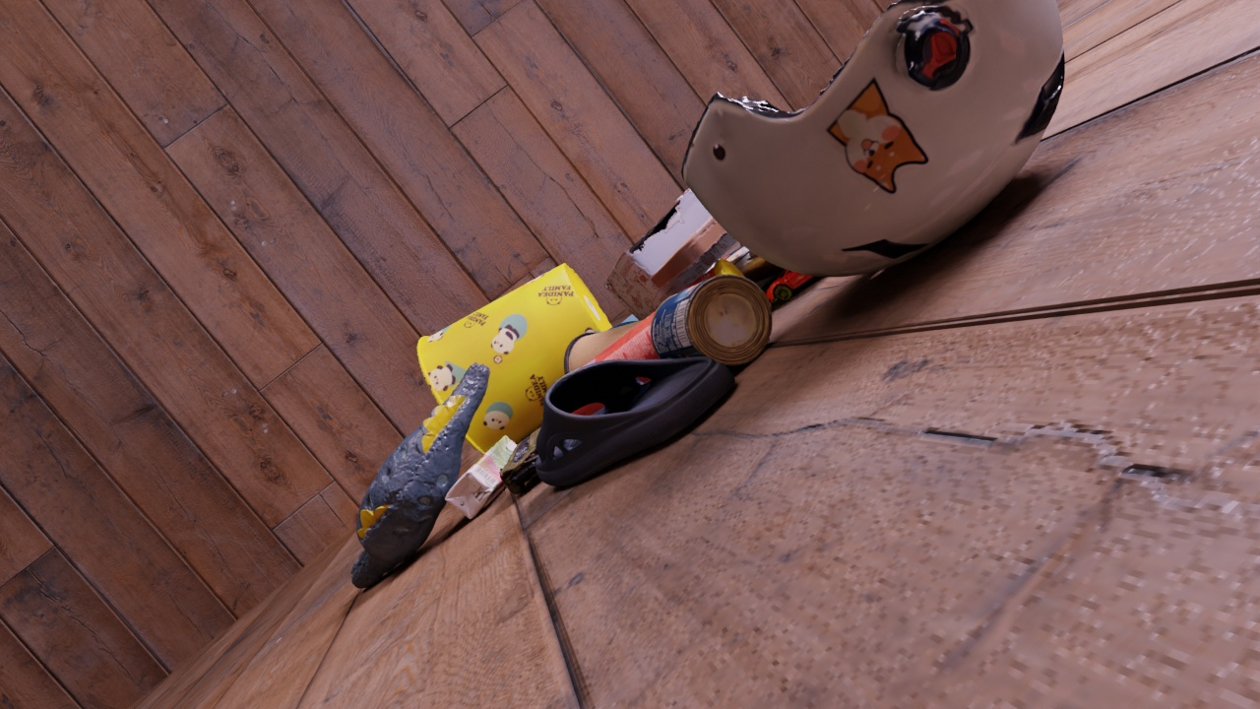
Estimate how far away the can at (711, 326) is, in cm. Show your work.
Edges: (651, 321), (772, 321)
Actual size parallel to the image plane ≈ 10.3 cm
Size in the image = 772 - 651 = 121 px
Focal length ≈ 900 px
Distance from the camera = focal length * actual size / size in the image = 900 * 10.3 / 121 = 76.6 cm
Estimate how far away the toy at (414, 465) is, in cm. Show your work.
Edges: (474, 364), (361, 588)
Actual size parallel to the image plane ≈ 30.8 cm
Size in the image = sqrt((474 - 361)^2 + (588 - 364)^2) = 251 px
Distance from the camera = focal length * actual size / size in the image = 900 * 30.8 / 251 = 110.4 cm
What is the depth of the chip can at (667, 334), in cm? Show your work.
Edges: (567, 353), (765, 343)
Actual size parallel to the image plane ≈ 19.7 cm
Size in the image = sqrt((765 - 567)^2 + (353 - 343)^2) = 198 px
Distance from the camera = focal length * actual size / size in the image = 900 * 19.7 / 198 = 89.5 cm
